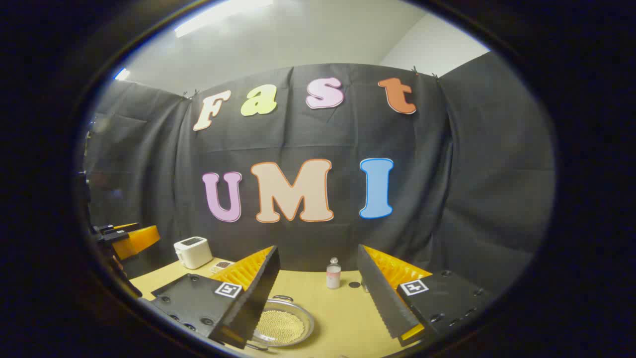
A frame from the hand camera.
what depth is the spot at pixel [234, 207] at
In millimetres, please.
732
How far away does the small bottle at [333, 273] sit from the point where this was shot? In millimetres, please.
558
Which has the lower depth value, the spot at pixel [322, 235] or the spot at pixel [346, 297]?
spot at pixel [346, 297]
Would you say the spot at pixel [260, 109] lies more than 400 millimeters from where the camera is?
Yes
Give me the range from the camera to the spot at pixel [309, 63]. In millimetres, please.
733
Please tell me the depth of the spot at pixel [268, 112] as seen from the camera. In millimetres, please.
729
